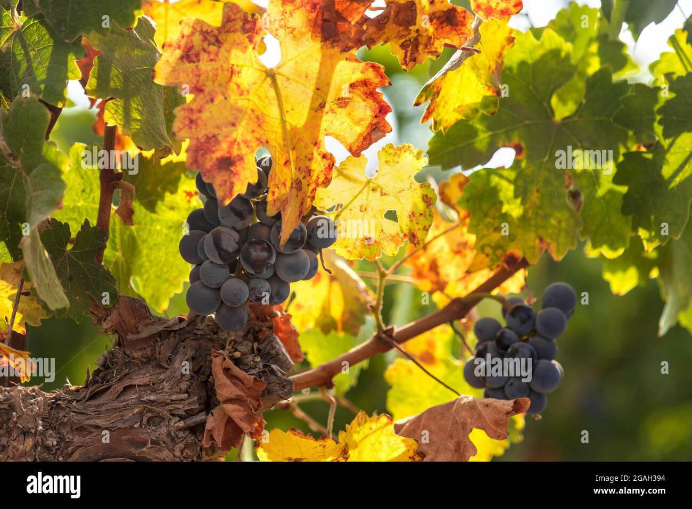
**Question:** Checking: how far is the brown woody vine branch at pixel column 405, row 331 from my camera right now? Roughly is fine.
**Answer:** 48 centimetres

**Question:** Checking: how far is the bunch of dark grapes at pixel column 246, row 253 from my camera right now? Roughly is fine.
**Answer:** 40 centimetres

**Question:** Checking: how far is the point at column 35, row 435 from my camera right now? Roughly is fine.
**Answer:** 39 centimetres

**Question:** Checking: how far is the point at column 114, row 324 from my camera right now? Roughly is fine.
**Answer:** 41 centimetres

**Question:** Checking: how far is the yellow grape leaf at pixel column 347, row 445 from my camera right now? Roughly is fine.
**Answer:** 43 centimetres

